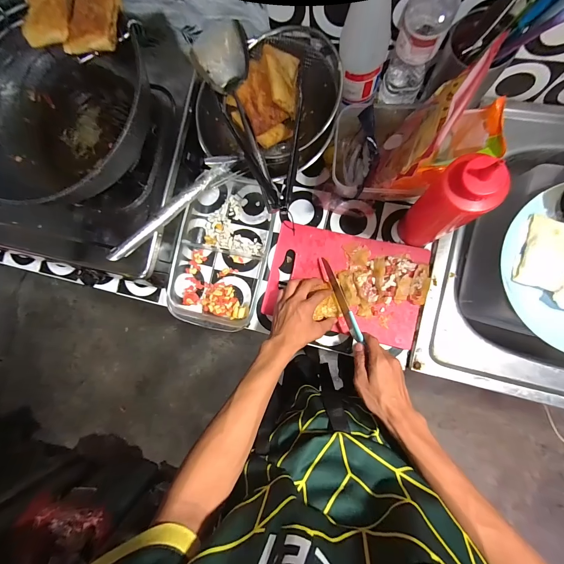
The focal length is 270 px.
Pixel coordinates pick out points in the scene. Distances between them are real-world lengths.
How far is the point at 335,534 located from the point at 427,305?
1.189 feet

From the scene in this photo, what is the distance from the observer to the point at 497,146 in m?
0.370

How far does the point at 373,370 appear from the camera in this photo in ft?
1.313

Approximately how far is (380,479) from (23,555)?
4.083ft

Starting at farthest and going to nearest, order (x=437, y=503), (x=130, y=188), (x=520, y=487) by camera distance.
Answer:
(x=520, y=487)
(x=130, y=188)
(x=437, y=503)

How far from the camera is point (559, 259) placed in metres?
0.410

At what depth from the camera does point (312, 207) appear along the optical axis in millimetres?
540

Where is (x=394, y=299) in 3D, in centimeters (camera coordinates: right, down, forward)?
(20.2, 3.2, 49.6)

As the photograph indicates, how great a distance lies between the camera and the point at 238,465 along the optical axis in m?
0.341

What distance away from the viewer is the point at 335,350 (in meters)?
0.518

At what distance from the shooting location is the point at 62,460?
51.42 inches

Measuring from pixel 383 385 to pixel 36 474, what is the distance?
1540mm

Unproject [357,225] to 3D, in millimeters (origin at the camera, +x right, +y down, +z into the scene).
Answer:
(145, -108, 525)

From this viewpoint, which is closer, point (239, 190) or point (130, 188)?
point (130, 188)

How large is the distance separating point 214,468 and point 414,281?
1.352 ft

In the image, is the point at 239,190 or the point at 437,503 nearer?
the point at 437,503

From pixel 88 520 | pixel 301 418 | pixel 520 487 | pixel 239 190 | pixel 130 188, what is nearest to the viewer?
pixel 301 418

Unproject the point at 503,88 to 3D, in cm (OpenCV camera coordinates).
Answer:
(36.5, -31.9, 45.3)

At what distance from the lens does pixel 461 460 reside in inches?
44.25

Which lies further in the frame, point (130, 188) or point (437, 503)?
point (130, 188)

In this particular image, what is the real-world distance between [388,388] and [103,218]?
0.542m

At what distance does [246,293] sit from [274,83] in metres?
0.353

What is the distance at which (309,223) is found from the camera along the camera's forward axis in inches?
21.06
